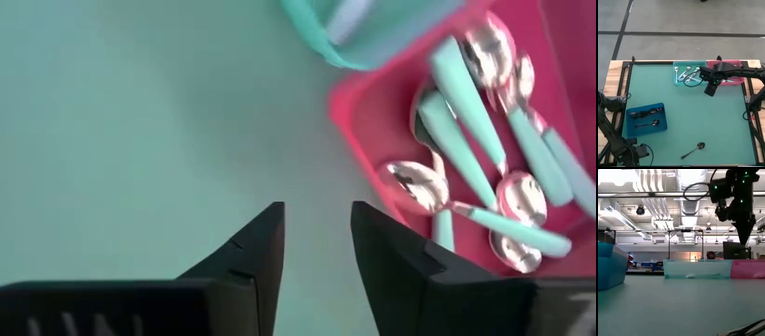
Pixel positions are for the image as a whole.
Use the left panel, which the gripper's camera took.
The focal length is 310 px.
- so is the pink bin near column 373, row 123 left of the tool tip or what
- no
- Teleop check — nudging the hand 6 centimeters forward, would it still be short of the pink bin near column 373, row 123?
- yes
